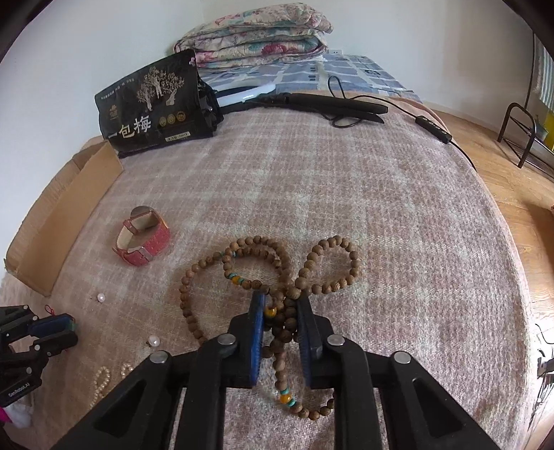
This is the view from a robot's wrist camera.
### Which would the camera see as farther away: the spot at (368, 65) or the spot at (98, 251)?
spot at (368, 65)

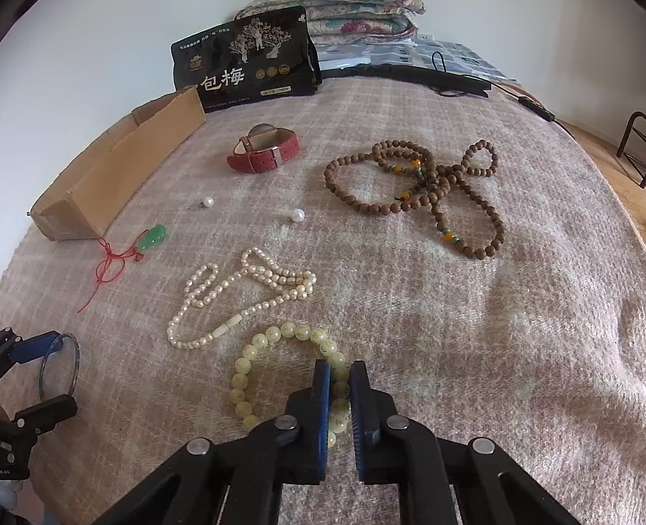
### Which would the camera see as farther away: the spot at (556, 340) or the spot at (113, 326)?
spot at (113, 326)

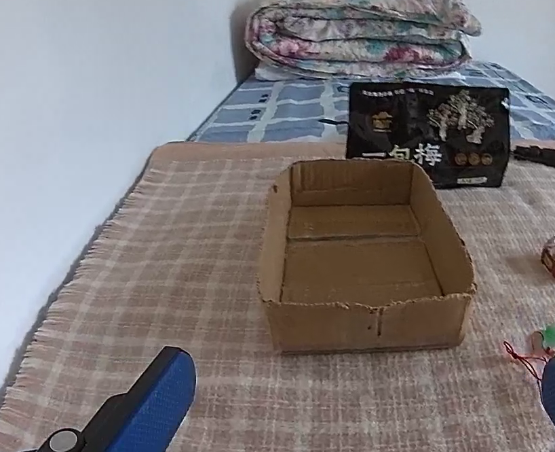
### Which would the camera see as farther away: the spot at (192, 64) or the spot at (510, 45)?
spot at (510, 45)

